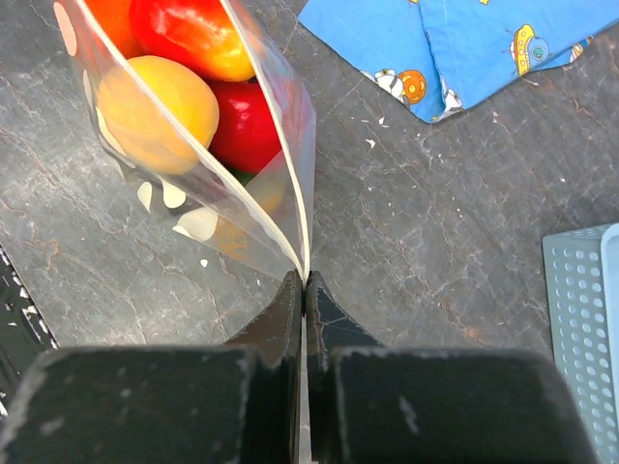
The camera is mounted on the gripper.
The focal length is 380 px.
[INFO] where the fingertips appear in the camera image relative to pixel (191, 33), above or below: below
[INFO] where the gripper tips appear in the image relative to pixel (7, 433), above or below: above
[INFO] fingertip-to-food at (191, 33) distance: 0.151 metres
